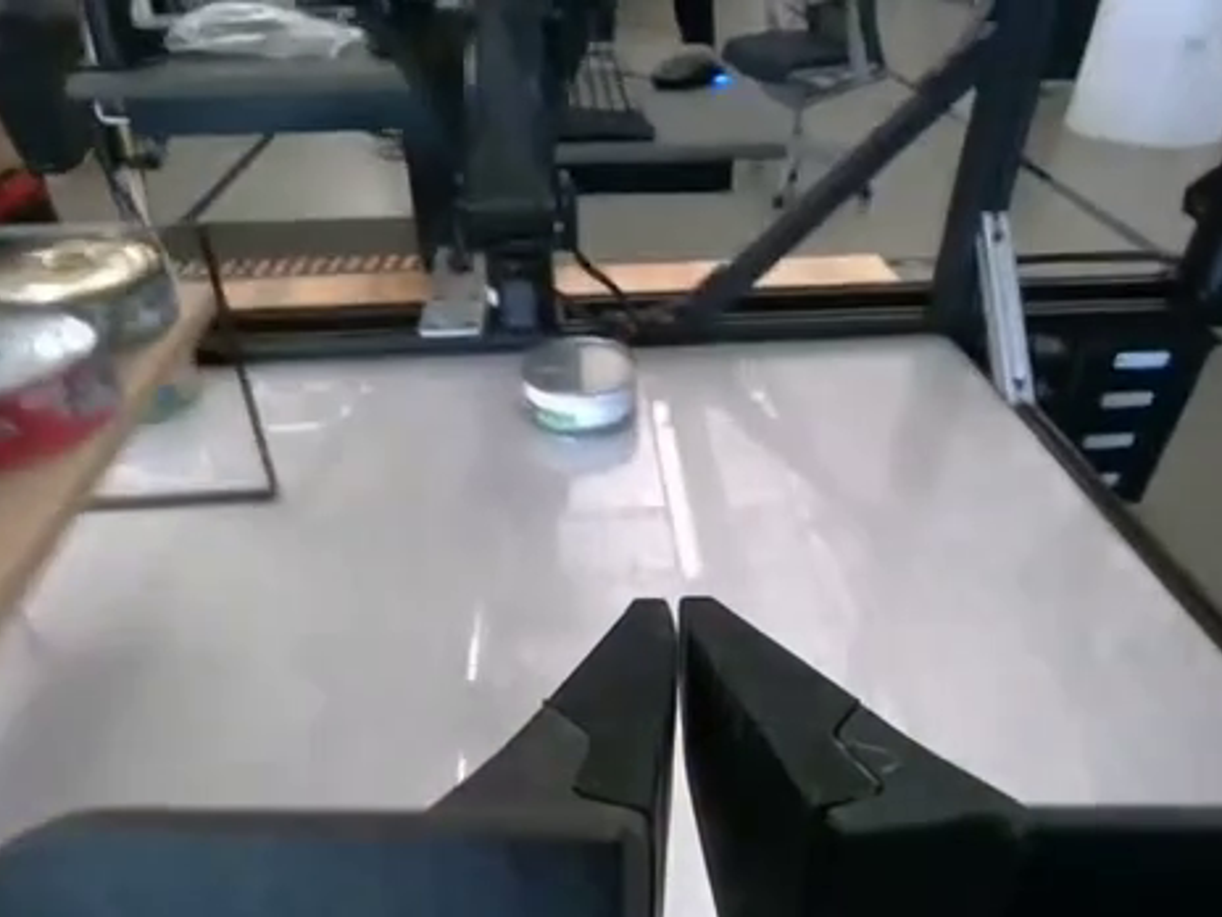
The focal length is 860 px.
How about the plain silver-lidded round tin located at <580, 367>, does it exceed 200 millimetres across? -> No.
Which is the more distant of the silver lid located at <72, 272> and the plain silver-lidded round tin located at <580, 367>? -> The plain silver-lidded round tin.
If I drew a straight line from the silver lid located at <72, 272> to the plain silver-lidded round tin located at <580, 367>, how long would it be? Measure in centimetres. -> 32.7 centimetres.
